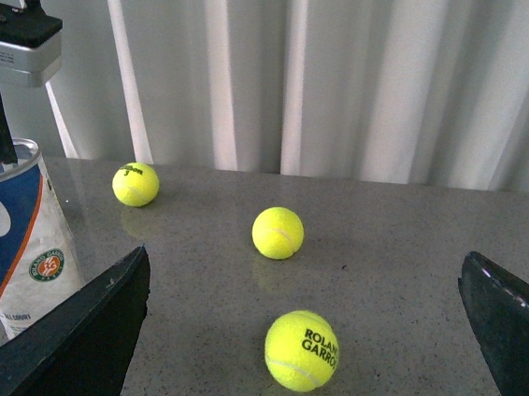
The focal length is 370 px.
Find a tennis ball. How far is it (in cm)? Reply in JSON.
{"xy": [300, 346], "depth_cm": 30.9}
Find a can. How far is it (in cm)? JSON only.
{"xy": [21, 251], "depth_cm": 27.0}
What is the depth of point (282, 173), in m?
0.711
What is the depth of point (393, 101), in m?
0.609
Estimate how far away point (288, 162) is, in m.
0.691
